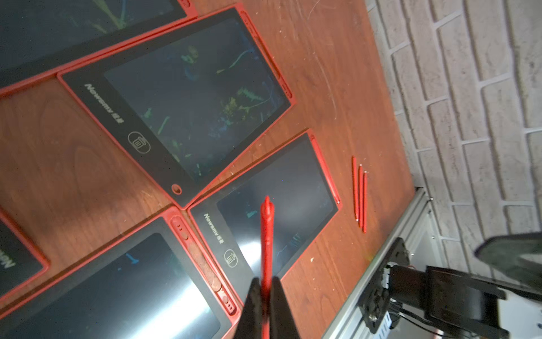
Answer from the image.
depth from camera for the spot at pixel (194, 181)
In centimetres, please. 20.0 centimetres
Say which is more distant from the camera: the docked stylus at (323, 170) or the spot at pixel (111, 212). The docked stylus at (323, 170)
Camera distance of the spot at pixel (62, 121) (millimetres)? 150 millimetres
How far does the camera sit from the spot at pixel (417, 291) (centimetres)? 32.5 centimetres
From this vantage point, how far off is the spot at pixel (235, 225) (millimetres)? 222 millimetres
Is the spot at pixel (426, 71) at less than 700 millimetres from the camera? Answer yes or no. Yes
